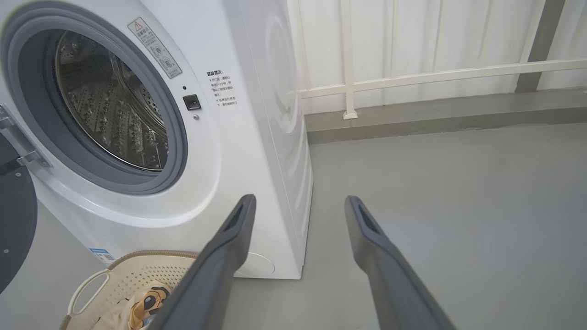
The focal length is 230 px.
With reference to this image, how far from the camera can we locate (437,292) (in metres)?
0.467

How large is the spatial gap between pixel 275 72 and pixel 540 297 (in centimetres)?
68.0

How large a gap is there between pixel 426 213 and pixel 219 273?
0.721 m

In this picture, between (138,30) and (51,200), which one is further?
(51,200)

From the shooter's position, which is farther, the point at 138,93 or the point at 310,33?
the point at 310,33

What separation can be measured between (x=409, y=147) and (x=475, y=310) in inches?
25.75

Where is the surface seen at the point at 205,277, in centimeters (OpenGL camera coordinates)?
(-2.4, -3.0, -6.0)

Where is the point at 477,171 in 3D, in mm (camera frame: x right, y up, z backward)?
(626, -26, -759)

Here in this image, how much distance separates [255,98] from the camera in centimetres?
32.2

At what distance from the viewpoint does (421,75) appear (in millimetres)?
999

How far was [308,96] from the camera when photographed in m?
1.077

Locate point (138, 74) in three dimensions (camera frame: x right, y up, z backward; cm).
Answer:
(-22.8, 13.0, -32.0)

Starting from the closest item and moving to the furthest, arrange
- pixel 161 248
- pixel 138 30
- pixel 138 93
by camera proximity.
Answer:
pixel 138 30
pixel 161 248
pixel 138 93

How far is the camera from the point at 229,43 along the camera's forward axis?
0.268 meters

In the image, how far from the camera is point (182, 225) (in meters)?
0.469

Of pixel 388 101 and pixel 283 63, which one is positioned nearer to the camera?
pixel 283 63

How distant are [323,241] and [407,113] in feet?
2.623

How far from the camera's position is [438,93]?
113.0 centimetres

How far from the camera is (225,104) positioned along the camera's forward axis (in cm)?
31.0

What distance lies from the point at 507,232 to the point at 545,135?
2.026 feet

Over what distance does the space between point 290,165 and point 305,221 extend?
0.219 meters

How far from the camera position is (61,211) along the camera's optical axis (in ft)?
1.665

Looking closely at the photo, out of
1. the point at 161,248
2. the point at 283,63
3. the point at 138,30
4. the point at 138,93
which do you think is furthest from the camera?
the point at 138,93
